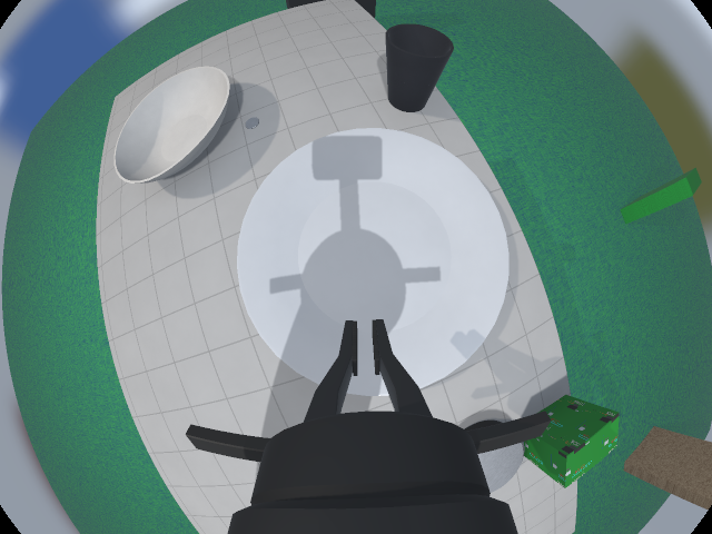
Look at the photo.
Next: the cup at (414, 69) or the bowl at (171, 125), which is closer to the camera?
cup

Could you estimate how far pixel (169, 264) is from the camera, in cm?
25.6

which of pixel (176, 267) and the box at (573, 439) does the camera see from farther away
pixel (176, 267)

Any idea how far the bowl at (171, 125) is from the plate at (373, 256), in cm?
34.7

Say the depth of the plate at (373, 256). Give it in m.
0.252

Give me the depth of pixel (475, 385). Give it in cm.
23.4

